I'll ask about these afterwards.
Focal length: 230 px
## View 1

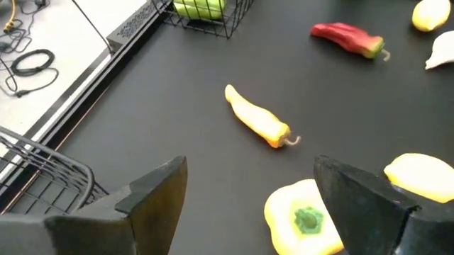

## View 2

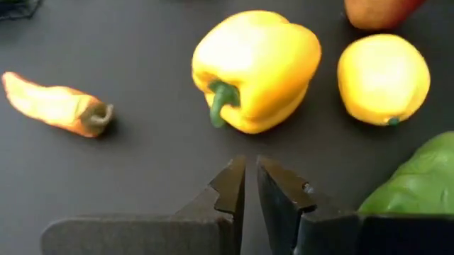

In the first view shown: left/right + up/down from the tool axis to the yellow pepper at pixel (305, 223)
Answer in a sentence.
The in-plane displacement between the gripper axis and the yellow pepper at pixel (305, 223) amounts to 5.9 cm right and 9.6 cm down.
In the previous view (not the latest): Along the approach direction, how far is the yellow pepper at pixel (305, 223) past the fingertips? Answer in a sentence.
The remaining forward travel before the fingers are even with the yellow pepper at pixel (305, 223) is 7.1 cm.
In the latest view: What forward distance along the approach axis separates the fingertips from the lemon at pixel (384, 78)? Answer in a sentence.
The gripper's remaining advance to be level with the lemon at pixel (384, 78) is 5.4 cm.
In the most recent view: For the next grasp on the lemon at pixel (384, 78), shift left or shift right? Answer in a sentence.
With respect to the fingers, the lemon at pixel (384, 78) is located on the right.
